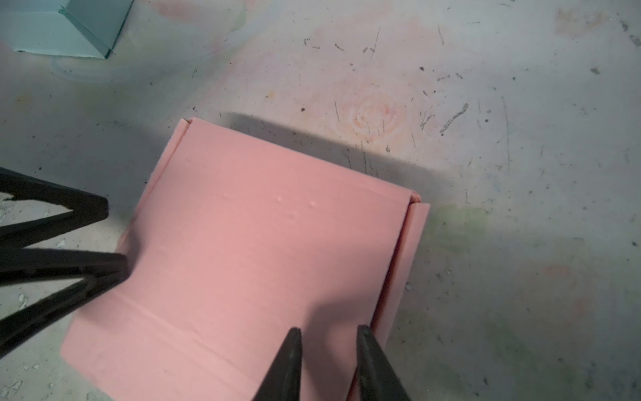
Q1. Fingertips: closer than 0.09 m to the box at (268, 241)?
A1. yes

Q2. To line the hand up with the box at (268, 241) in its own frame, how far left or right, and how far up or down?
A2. 0.029 m to the left, then 0.020 m up

